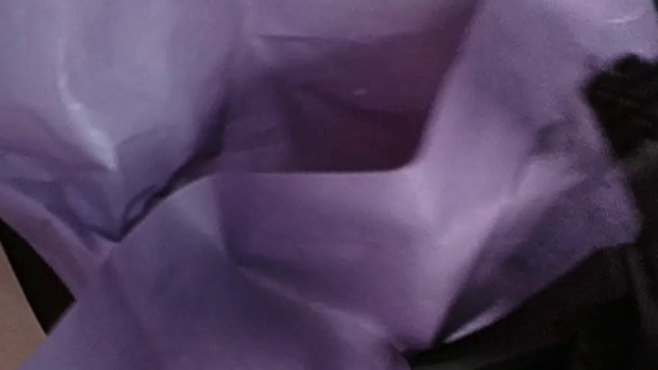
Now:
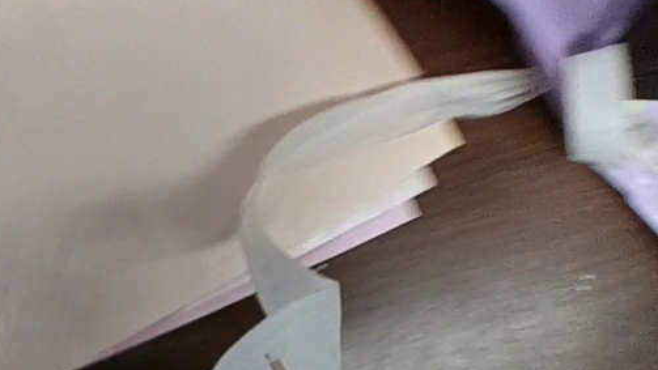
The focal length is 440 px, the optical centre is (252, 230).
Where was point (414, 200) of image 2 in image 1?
out of view
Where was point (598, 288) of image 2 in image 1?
out of view
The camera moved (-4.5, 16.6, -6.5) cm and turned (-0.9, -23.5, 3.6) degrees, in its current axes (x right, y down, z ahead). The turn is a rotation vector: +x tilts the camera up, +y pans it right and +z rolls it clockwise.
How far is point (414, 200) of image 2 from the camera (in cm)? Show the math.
Match in image 1: out of view, so can't triangulate
Depth by eye: about 18.7 cm
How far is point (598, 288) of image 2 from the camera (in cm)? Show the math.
Match in image 1: out of view, so can't triangulate
Depth by eye: about 18.0 cm
